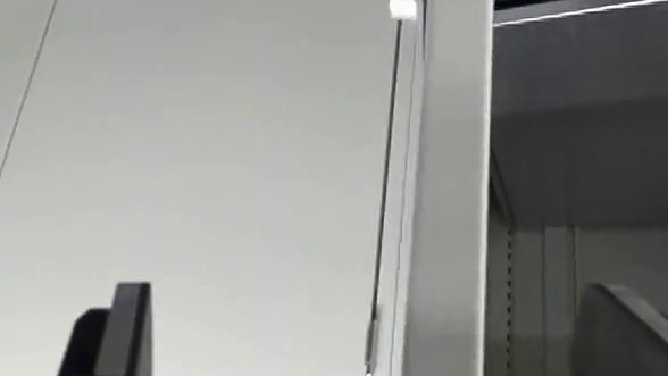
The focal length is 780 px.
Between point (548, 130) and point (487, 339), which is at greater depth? Point (487, 339).
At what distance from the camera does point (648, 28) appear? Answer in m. Around 1.05 meters.
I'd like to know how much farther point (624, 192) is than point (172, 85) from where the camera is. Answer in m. Around 0.26 meters.
